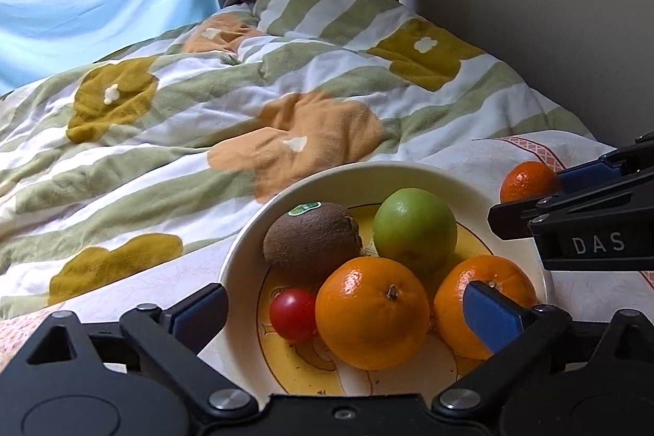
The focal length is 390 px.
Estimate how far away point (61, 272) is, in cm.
49.8
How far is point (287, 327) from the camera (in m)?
0.21
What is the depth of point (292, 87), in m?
0.71
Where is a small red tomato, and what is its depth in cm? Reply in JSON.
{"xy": [294, 306], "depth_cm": 21.4}
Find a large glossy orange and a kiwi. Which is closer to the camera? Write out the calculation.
Large glossy orange: pixel (372, 306), depth ≈ 18.4 cm
Kiwi: pixel (314, 237), depth ≈ 23.2 cm
Compare the depths: 18.4 < 23.2
Closer to the camera: large glossy orange
